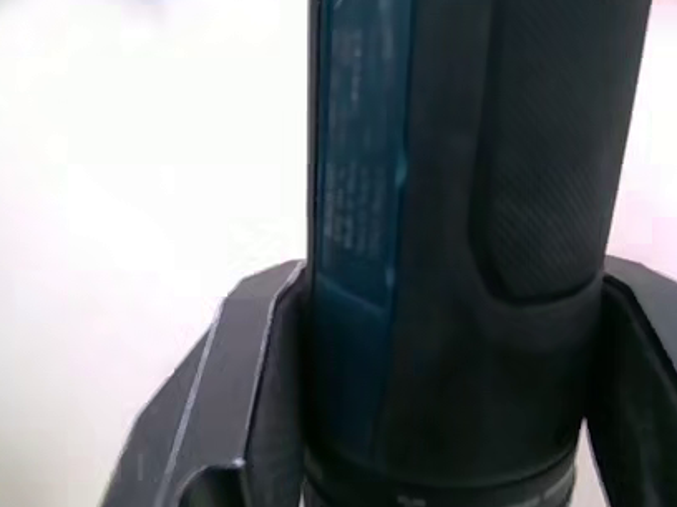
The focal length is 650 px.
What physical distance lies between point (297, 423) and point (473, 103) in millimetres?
42

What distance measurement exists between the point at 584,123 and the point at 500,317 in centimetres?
2.2

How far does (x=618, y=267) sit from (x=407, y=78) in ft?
0.123

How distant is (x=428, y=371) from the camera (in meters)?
0.070

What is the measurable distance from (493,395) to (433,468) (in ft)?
0.037

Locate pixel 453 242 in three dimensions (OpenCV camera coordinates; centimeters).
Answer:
(1.2, -0.1, 6.4)

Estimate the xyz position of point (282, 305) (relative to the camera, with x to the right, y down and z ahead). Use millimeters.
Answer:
(-7, 6, 79)

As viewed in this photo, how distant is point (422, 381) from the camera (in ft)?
0.230

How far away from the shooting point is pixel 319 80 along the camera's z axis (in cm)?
7.0

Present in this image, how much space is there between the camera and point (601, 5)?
0.059 m

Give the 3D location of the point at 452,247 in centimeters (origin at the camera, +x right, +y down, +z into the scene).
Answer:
(1.2, -0.1, 6.5)

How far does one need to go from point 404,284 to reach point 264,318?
1.8 centimetres

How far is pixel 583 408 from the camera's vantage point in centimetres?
7.9

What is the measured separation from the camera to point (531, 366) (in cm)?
6.9

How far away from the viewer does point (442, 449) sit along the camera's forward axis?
7.3 centimetres

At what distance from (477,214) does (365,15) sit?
0.073ft

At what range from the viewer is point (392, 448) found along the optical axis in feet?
0.242

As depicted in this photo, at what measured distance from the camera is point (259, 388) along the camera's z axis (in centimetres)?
6.6
